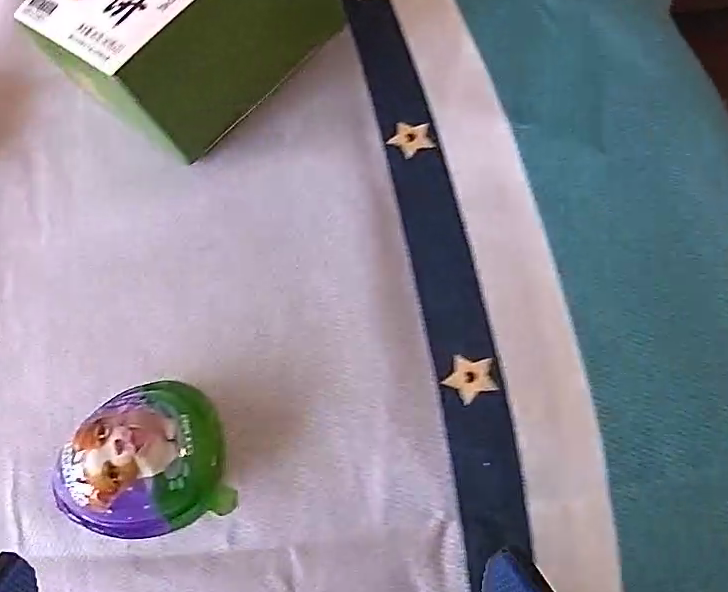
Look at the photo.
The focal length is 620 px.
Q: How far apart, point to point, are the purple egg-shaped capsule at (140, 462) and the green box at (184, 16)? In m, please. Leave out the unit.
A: 0.15
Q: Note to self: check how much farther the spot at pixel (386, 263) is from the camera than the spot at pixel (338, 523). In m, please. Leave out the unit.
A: 0.03
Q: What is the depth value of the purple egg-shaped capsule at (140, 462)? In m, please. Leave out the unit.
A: 0.17
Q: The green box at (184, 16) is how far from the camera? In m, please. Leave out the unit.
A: 0.19
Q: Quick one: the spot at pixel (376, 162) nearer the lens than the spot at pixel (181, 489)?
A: No.
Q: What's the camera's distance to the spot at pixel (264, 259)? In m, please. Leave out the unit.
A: 0.21
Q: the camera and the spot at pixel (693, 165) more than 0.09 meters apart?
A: Yes.
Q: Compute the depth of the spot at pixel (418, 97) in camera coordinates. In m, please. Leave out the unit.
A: 0.22
